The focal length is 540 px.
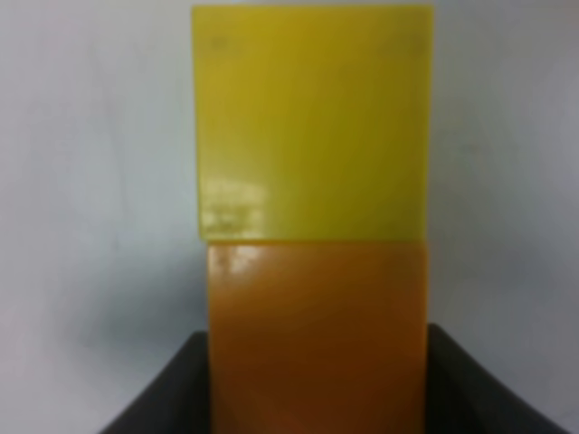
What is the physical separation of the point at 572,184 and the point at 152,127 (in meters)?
0.097

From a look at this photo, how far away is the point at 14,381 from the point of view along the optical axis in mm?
139

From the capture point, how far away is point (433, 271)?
0.424 ft

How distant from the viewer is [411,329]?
0.101m

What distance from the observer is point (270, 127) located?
0.097 metres

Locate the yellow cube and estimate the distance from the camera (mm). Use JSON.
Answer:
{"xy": [312, 122], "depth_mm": 97}

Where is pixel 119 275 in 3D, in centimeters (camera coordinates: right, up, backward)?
(-4.1, -1.4, -13.5)

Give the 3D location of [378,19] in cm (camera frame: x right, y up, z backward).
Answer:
(1.6, 3.4, -9.4)

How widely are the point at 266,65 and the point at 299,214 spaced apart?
0.089 ft

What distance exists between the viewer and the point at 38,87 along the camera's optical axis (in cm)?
12.8

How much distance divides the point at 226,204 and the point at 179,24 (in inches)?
1.94

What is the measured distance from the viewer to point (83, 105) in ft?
0.422

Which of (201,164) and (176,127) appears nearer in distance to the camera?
(201,164)

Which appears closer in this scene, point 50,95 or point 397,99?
point 397,99

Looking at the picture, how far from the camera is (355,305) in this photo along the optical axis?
100mm

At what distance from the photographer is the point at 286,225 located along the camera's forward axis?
3.91 inches

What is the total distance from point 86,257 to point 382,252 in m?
0.076
